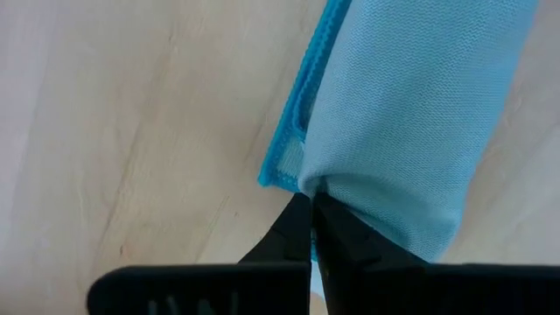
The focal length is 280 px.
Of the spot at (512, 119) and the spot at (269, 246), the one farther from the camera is the spot at (512, 119).
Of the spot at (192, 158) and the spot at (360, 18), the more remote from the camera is the spot at (192, 158).
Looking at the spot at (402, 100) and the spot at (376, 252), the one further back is the spot at (402, 100).
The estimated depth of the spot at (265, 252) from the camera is 0.062 m.
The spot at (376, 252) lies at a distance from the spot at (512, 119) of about 0.082 m.
